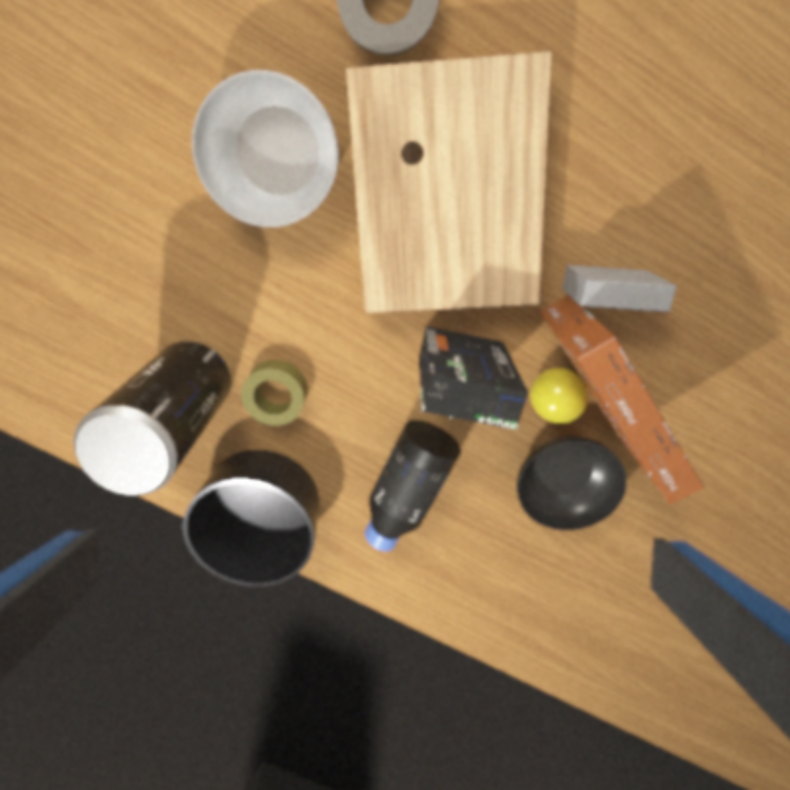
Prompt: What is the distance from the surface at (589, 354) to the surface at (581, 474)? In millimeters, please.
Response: 181

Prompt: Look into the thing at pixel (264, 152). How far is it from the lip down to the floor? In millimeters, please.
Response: 37

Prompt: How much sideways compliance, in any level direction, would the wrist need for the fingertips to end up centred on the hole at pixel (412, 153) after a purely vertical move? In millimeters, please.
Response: 72

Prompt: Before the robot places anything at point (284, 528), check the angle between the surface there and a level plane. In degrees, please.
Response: 1

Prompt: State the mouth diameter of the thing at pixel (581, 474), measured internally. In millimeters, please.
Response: 87

